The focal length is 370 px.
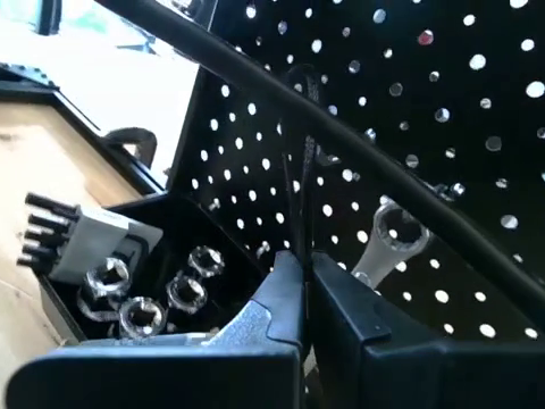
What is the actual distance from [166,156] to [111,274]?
1.102 ft

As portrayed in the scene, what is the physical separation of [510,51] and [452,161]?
0.156ft

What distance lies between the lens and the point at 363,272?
0.477 feet

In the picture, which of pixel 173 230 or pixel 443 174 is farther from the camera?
pixel 173 230

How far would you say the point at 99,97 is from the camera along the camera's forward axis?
22.08 inches

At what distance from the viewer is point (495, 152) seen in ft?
0.502

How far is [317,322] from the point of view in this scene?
86mm

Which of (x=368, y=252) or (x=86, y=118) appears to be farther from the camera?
(x=86, y=118)

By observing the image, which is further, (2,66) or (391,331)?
(2,66)

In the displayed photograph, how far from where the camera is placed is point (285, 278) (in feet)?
0.280

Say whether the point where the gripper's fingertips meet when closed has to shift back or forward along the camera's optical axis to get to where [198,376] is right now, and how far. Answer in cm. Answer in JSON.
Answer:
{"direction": "back", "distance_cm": 7.4}

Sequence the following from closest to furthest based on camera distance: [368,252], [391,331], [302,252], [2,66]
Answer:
[391,331], [302,252], [368,252], [2,66]

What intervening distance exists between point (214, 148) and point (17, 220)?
0.667 ft

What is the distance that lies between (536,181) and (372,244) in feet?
0.236

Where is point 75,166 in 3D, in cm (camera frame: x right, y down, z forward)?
(-22.7, -4.4, 41.9)

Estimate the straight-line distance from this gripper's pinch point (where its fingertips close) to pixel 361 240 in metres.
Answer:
0.103

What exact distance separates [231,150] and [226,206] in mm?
39

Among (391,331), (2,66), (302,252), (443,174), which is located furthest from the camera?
(2,66)

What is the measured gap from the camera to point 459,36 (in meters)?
0.152

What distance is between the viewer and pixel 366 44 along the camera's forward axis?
17.7 cm

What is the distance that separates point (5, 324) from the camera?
24.2 cm

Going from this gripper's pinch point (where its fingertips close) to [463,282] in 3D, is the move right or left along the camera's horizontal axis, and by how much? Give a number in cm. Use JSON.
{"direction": "right", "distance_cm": 8.0}

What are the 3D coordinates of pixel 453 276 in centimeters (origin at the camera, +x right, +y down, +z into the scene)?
(8.6, 3.4, 17.4)

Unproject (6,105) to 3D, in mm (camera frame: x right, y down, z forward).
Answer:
(-336, -125, 457)

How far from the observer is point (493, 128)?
152 millimetres

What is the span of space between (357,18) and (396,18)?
0.020 metres

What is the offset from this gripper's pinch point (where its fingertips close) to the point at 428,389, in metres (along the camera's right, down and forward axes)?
(0.007, 0.000, -0.070)
